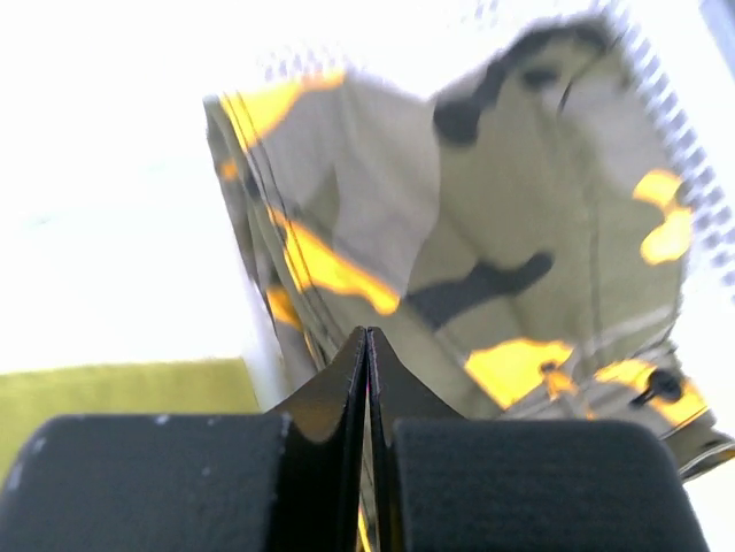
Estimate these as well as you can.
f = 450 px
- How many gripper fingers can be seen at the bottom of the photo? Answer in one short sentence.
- Two gripper fingers can be seen.
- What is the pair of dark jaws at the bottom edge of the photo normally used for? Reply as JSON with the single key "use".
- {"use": "gripping and picking up objects"}
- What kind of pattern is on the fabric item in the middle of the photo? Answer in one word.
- Camouflage
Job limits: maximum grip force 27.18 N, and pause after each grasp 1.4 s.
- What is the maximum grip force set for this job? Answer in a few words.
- 27.18 N
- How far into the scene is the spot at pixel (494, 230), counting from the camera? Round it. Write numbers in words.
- twenty-six centimetres
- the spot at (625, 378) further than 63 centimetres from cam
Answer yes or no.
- no
